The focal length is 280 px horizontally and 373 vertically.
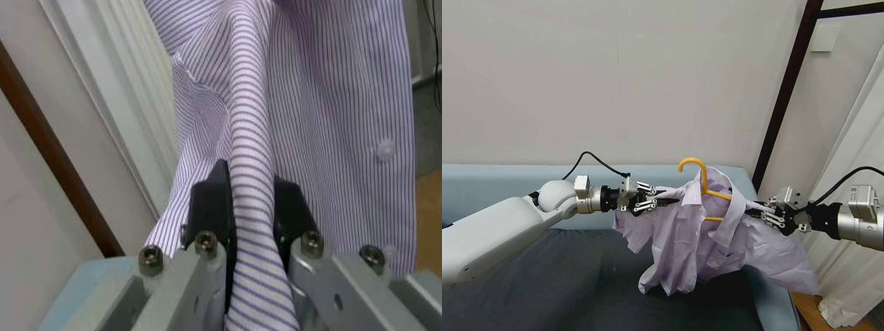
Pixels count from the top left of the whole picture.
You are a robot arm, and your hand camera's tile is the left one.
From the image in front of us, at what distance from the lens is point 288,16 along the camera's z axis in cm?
18.3

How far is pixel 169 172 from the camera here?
118.3 centimetres

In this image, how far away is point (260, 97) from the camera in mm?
137

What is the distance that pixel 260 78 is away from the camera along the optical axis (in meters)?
0.142

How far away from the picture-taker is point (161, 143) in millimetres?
1155

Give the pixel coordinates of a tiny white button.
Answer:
(383, 149)

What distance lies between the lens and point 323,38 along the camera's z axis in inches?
7.38

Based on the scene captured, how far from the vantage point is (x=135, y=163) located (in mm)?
1132
